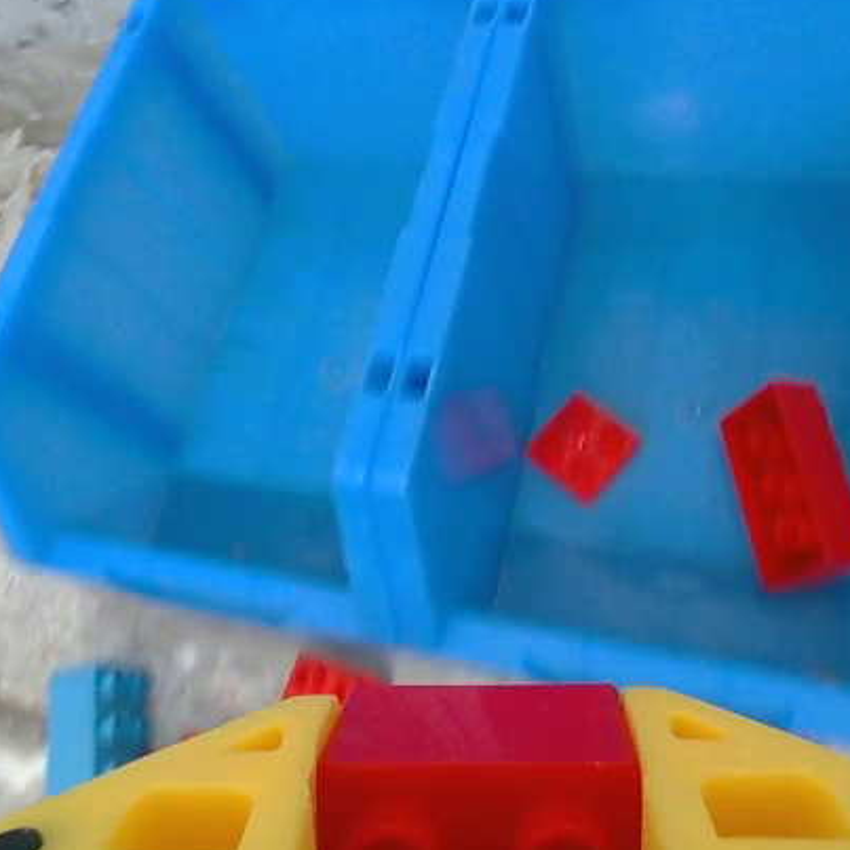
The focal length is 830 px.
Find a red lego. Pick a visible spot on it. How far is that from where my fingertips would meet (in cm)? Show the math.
Where the fingertips would meet: pixel (476, 736), depth ≈ 9.3 cm
Red lego: pixel (477, 751), depth ≈ 7.1 cm
Ahead = object depth - fingertip depth = 7.1 - 9.3 = -2.2 cm
Right of the fingertips ≈ 0.0 cm
Down from the fingertips ≈ -0.7 cm
Total distance = sqrt(ahead^2 + right^2 + down^2) = sqrt((-2.2)^2 + 0.0^2 + (-0.7)^2) = 2.3 cm
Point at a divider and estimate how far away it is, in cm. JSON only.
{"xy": [422, 403], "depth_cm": 22.0}
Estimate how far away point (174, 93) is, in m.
0.331
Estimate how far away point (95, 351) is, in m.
0.308
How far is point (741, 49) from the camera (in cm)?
28.7
